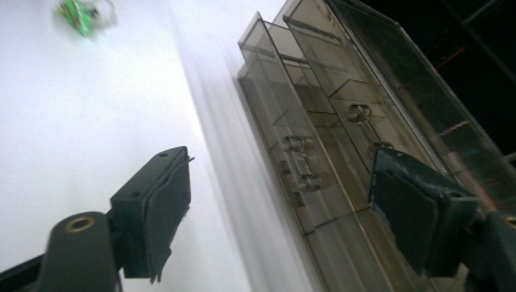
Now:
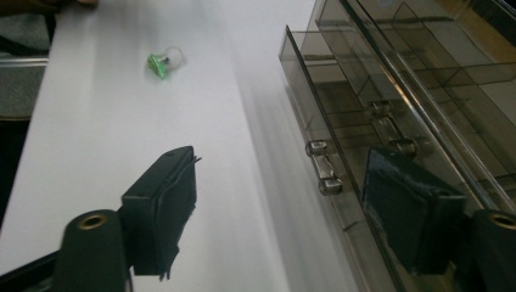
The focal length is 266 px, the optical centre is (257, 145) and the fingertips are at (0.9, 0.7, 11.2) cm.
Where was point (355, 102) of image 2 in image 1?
[316, 104]
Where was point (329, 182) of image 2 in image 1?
[311, 179]
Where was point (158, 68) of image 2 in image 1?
[81, 20]
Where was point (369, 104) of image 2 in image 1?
[351, 106]
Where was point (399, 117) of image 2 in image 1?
[377, 122]
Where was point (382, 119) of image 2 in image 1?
[362, 122]
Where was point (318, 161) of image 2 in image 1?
[295, 157]
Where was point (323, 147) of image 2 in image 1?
[300, 144]
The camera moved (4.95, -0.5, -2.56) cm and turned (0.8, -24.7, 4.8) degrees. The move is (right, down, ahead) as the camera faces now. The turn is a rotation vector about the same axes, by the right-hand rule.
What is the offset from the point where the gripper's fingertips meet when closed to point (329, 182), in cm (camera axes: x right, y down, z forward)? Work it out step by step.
In image 1: (311, 179)
Lens distortion: small
Corrected for the turn = (311, 179) rotated by (-0.8, 24.7, -4.8) degrees = (455, 179)
Disparity in x = 455 - 329 = 126 px
Pixels from centre = 455 - 257 = 198 px
Depth = (focal length · move right - pixels from centre · move ahead) / disparity = (266 · 4.95 - 198 · (-2.56)) / 126 = (1316.7 - (-506.88)) / 126 = 1823.58 / 126 = 14.5 cm
Right of the camera = (x - centre x) · depth / focal length = (329 - 257) · 14.5 / 266 = 3.9 cm
Down from the camera = (y - centre y) · depth / focal length = (182 - 145) · 14.5 / 266 = 2.0 cm
From the fingertips = (right, down, depth) - fingertips = (3.9, 2.0, 14.5) - (0.9, 0.7, 11.2) = (3.0, 1.3, 3.3) cm
Between the fingers? no
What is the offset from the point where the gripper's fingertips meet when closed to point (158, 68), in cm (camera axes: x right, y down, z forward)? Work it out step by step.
In image 1: (81, 20)
Lens distortion: small
Corrected for the turn = (81, 20) rotated by (-0.8, 24.7, -4.8) degrees = (209, 53)
Disparity in x = 209 - 158 = 51 px
Pixels from centre = 209 - 257 = -48 px
Depth = (focal length · move right - pixels from centre · move ahead) / disparity = (266 · 4.95 - (-48) · (-2.56)) / 51 = (1316.7 - 122.88) / 51 = 1193.82 / 51 = 23.4 cm
Right of the camera = (x - centre x) · depth / focal length = (158 - 257) · 23.4 / 266 = -8.7 cm
Down from the camera = (y - centre y) · depth / focal length = (68 - 145) · 23.4 / 266 = -6.8 cm
From the fingertips = (right, down, depth) - fingertips = (-8.7, -6.8, 23.4) - (0.9, 0.7, 11.2) = (-9.6, -7.5, 12.2) cm
Between the fingers? no
